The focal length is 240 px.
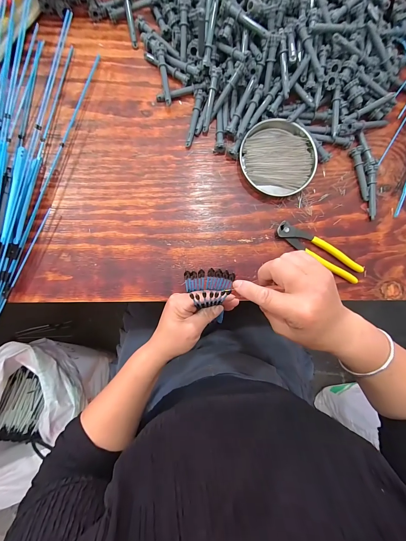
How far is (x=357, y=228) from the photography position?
17.41 inches

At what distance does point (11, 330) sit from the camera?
3.208 feet

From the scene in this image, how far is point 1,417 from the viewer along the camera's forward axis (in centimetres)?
78.7

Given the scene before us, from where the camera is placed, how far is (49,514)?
22.6 centimetres

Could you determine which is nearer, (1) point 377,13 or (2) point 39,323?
(1) point 377,13

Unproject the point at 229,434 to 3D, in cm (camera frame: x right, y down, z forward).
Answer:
(2.6, 16.2, 23.9)

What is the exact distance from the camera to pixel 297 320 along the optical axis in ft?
0.721

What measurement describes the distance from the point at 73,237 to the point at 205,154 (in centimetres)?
27.0

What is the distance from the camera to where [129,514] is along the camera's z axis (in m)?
0.191

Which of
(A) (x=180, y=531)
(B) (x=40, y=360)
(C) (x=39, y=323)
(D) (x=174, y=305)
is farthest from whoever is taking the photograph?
(C) (x=39, y=323)

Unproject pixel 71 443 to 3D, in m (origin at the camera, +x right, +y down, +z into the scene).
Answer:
(-0.159, 0.209, 0.294)

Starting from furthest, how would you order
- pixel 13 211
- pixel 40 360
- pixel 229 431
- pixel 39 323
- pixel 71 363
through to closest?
1. pixel 39 323
2. pixel 71 363
3. pixel 40 360
4. pixel 13 211
5. pixel 229 431

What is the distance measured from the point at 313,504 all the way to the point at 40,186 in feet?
1.725

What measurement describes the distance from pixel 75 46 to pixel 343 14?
45.9 cm

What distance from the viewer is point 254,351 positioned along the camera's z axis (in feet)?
1.757

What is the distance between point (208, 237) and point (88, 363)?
0.707 m

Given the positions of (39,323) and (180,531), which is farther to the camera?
(39,323)

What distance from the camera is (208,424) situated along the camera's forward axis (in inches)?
9.75

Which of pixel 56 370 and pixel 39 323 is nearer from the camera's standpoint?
pixel 56 370

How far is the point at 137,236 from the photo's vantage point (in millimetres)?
412

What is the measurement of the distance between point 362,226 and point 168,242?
354mm

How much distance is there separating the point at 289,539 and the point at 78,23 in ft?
2.409

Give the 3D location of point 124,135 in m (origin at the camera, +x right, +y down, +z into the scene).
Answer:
(-0.136, -0.235, 0.422)
